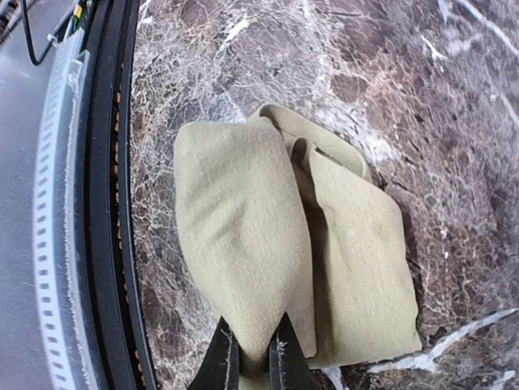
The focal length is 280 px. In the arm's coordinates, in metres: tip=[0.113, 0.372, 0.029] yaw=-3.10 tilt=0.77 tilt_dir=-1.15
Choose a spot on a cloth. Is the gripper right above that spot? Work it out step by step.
Cloth: pixel (287, 227)
Where the gripper would land: (253, 336)
Gap right in the image: about 0.018 m
Gap up in the image: about 0.038 m
Image right, in the arm's axes = (cos(yaw), sin(yaw)) = (cos(-3.10), sin(-3.10)) = (-0.999, -0.042)
Image up, in the arm's axes = (-sin(yaw), cos(yaw)) = (0.042, -0.999)
Move = gap right * image right + gap up * image up = 0.018 * (-0.999, -0.042) + 0.038 * (0.042, -0.999) = (-0.016, -0.039) m
New position = tip + move = (0.113, 0.372) + (-0.016, -0.039) = (0.097, 0.333) m
Length of the move = sqrt((-0.016)^2 + (-0.039)^2) = 0.042 m
Lined up (within 0.02 m)? 0.042 >= 0.02, so no
